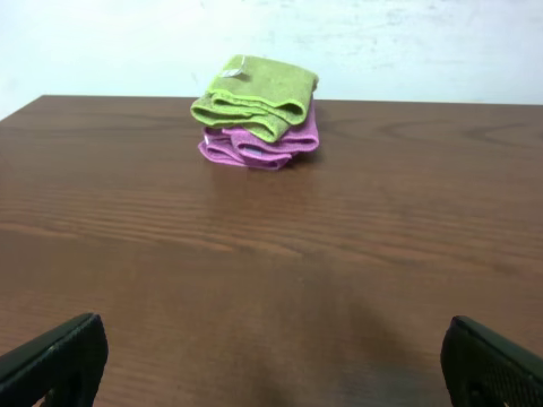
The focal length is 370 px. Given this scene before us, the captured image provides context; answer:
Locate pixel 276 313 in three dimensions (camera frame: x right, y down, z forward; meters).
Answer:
(0.004, 0.084, 0.280)

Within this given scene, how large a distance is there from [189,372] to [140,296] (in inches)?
3.25

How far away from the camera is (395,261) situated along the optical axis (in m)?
0.317

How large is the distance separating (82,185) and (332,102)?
381 millimetres

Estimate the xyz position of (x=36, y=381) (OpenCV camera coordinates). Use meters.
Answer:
(-0.046, 0.035, 0.070)

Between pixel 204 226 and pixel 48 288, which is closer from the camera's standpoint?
pixel 48 288

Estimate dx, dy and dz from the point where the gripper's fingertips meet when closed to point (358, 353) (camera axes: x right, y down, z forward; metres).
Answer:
(0.061, 0.069, 0.157)

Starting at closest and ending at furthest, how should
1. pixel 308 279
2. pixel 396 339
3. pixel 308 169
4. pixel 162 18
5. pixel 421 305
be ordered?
pixel 396 339, pixel 421 305, pixel 308 279, pixel 308 169, pixel 162 18

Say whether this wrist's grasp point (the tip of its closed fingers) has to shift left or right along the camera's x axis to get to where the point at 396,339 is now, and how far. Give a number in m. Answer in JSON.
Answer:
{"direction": "right", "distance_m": 0.090}

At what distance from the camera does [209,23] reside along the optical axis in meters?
0.579

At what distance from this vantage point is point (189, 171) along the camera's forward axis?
0.446 meters

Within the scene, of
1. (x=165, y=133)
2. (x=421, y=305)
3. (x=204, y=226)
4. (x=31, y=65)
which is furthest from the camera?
(x=31, y=65)

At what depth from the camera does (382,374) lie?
0.240 metres

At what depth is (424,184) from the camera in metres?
0.401

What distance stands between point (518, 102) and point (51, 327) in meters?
0.678

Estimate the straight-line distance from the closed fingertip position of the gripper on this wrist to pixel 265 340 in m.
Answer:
0.180

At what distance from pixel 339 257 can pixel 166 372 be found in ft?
0.544

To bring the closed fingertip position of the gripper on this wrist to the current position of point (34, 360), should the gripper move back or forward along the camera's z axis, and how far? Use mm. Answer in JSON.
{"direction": "back", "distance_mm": 25}

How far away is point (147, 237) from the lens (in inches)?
13.97

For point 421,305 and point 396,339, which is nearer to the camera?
point 396,339

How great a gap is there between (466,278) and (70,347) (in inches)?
11.76

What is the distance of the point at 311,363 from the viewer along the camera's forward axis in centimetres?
24.8

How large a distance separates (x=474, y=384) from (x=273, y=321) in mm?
205

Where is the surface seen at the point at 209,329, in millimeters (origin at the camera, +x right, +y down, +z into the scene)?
(-46, 94, 272)

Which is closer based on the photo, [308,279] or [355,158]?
[308,279]

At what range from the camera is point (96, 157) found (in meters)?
0.482

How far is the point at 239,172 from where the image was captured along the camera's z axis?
439mm
